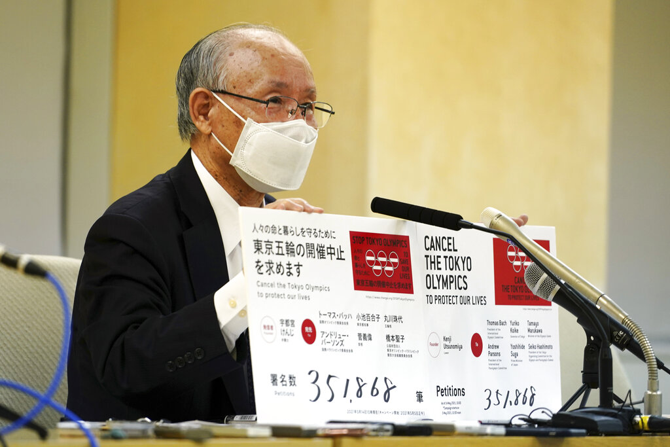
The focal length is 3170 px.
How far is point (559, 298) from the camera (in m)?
3.115
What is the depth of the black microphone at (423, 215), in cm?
312.0
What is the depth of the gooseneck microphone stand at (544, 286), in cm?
307.9
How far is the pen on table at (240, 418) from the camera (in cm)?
304.8
